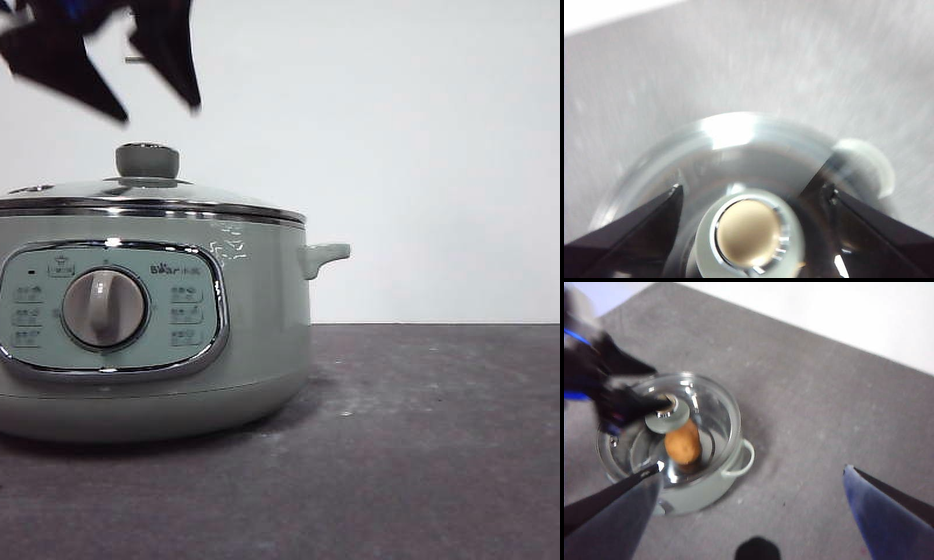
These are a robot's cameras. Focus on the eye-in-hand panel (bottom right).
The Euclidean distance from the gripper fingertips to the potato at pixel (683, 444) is 35.7 cm.
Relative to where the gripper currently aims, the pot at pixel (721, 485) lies 5.6 cm left and 19.5 cm down.
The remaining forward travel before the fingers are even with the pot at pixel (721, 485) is 26.4 cm.
